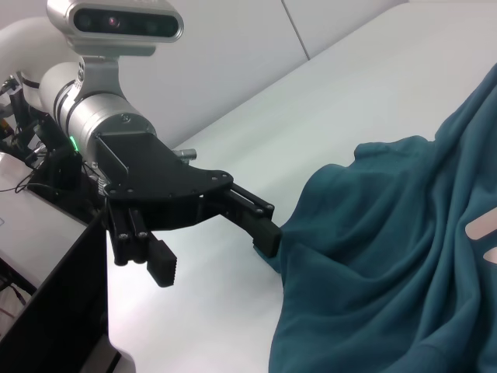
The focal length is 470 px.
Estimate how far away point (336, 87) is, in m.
0.658
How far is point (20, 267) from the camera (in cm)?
194.2
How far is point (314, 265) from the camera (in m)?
0.356
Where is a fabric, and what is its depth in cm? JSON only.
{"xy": [390, 289], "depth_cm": 30.9}
